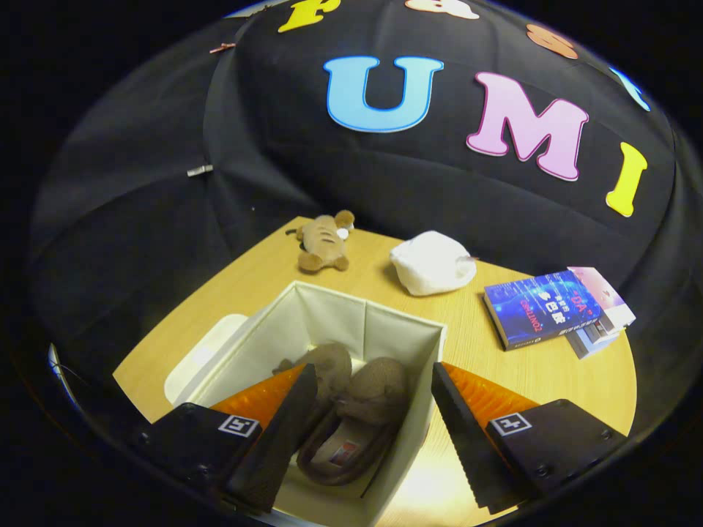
**Distance of the pale flat lid at pixel x=200, y=358 from the lens?
[A] 576 millimeters
[B] 339 millimeters**
[B]

**Could you check if the storage box at pixel x=343, y=323 is closer to the camera than 200 millimeters?
[A] Yes
[B] No**
[B]

**Along the viewing direction, how far away is the brown plush toy at pixel x=322, y=244?
[A] 1122 millimeters
[B] 136 millimeters
[C] 274 millimeters
[D] 555 millimeters**
[D]

**I'd like the distance from the camera to the light wooden table at pixel x=548, y=366.
[A] 496 millimeters
[B] 303 millimeters
[C] 185 millimeters**
[B]

